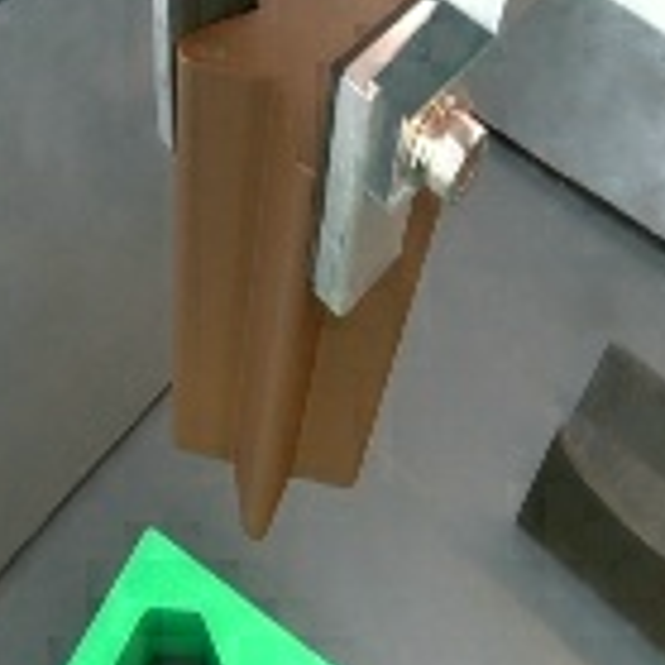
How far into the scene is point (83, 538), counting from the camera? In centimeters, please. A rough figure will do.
44
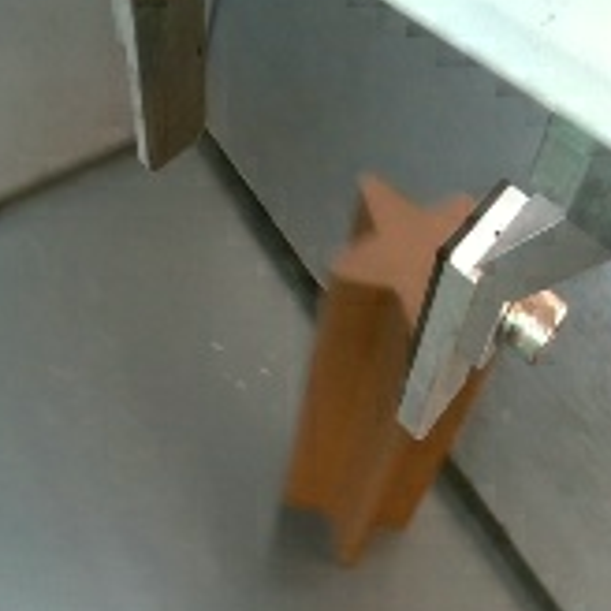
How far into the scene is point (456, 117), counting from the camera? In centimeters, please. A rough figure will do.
27
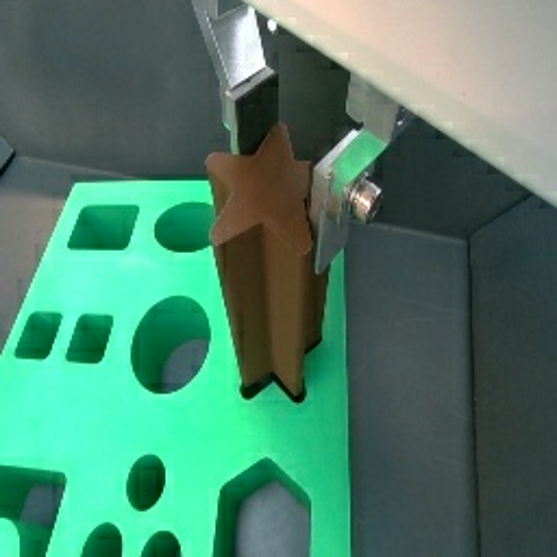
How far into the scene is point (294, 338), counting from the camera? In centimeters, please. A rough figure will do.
15
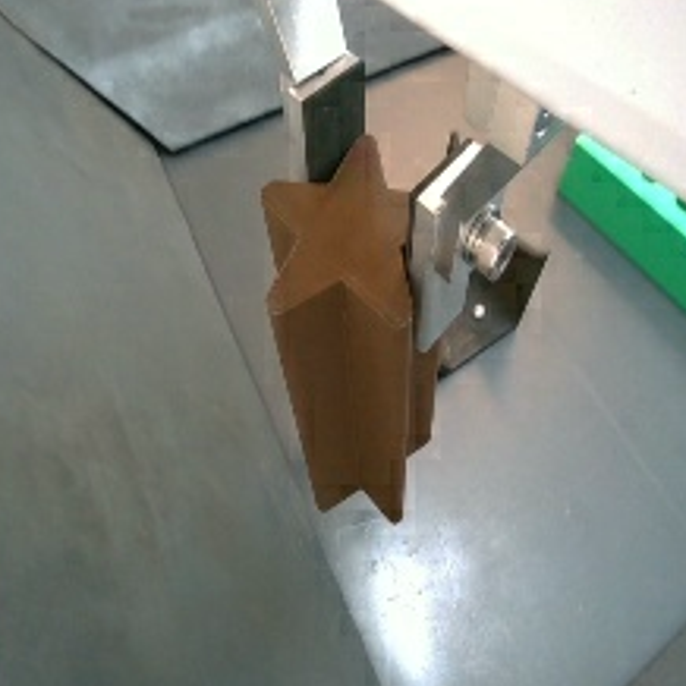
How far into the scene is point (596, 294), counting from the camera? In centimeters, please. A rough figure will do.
45
